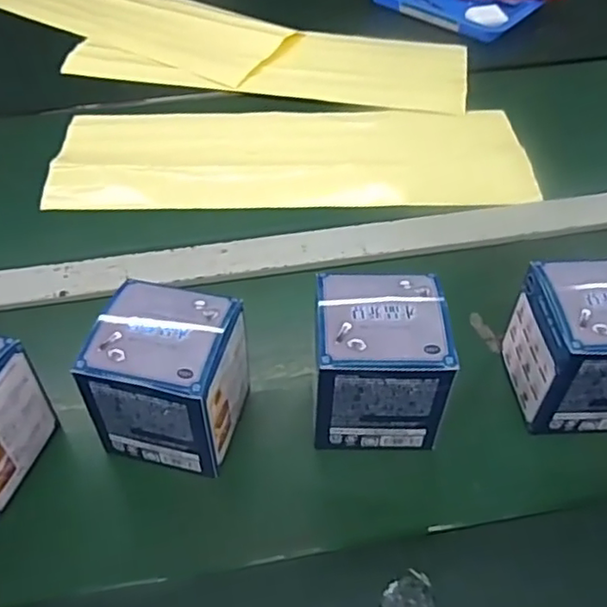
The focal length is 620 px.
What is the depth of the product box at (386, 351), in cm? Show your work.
Edges: (386, 273), (386, 448)
Actual size ≈ 11.6 cm
Size in pixels = 448 - 273 = 175 px
Distance = focal length × actual size / size in pixels = 620 × 11.6 / 175 = 41.1 cm
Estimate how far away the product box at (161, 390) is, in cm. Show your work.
Edges: (162, 284), (162, 465)
Actual size ≈ 11.7 cm
Size in pixels = 465 - 284 = 181 px
Distance = focal length × actual size / size in pixels = 620 × 11.7 / 181 = 40.1 cm
